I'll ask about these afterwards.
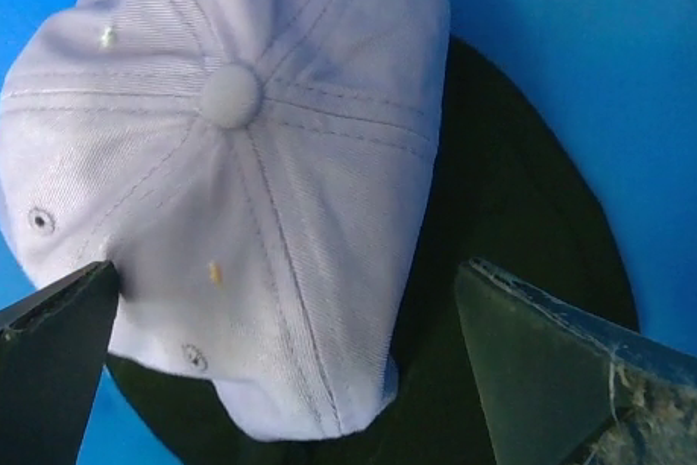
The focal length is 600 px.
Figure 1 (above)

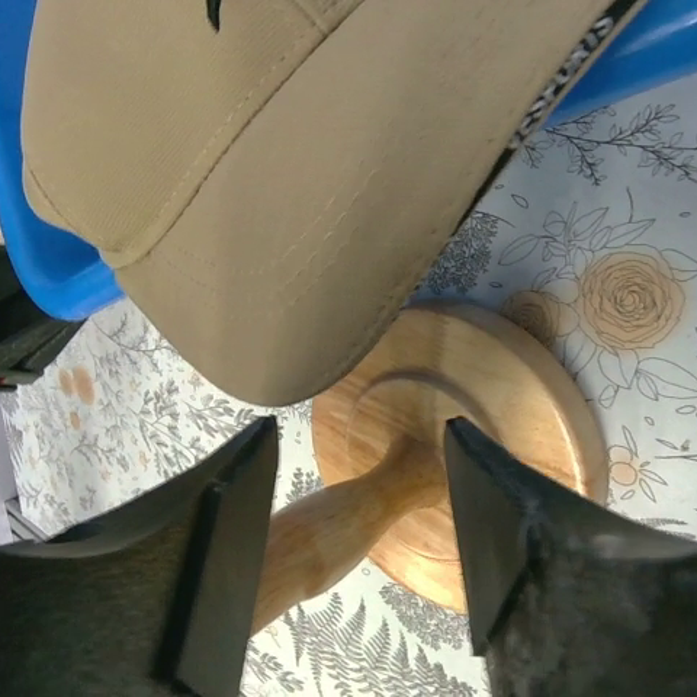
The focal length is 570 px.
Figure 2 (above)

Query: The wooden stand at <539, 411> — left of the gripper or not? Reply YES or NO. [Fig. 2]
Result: NO
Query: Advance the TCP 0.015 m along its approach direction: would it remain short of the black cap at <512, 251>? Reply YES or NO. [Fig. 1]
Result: YES
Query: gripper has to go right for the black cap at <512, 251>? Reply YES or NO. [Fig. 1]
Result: YES
